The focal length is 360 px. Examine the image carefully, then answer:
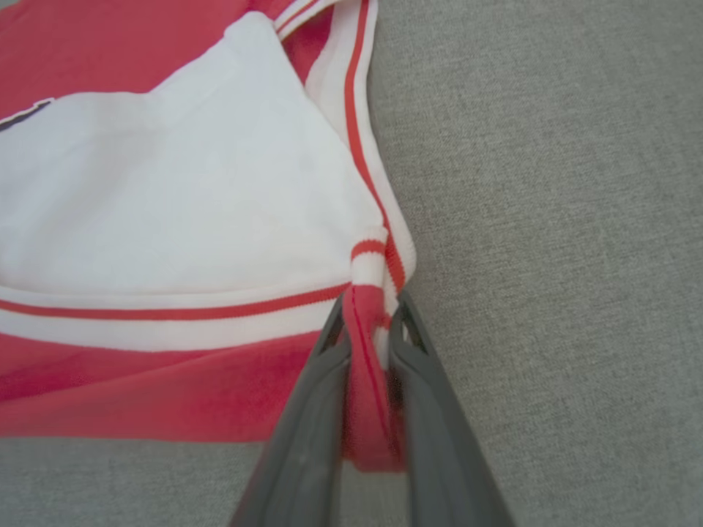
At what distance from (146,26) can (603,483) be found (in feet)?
0.854

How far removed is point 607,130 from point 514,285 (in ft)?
0.236

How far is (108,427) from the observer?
129 millimetres

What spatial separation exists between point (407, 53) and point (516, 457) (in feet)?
0.528

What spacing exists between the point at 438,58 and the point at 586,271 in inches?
4.12

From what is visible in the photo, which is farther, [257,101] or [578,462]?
[257,101]

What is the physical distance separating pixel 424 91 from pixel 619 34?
0.087 m

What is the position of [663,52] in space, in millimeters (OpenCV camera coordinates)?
(128, -88, 138)

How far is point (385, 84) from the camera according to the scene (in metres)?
0.153

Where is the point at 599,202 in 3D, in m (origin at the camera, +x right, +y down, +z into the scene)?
(0.088, -0.022, 0.122)

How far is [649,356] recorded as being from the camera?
105mm

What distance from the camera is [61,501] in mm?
129

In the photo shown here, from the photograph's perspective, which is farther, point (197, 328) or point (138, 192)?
point (138, 192)

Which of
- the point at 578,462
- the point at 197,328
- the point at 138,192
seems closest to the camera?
the point at 578,462

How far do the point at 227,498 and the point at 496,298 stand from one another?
113 mm

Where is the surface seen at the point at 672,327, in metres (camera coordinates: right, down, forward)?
(0.106, 0.021, 0.106)

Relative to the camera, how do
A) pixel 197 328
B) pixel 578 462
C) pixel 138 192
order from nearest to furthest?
pixel 578 462
pixel 197 328
pixel 138 192

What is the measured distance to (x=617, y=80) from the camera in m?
0.136

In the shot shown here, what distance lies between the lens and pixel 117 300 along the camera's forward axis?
134 millimetres

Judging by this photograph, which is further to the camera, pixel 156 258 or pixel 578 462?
pixel 156 258

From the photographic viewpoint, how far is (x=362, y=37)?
0.159 metres

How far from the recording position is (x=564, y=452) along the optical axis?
102 millimetres

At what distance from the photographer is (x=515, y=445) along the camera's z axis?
0.346ft
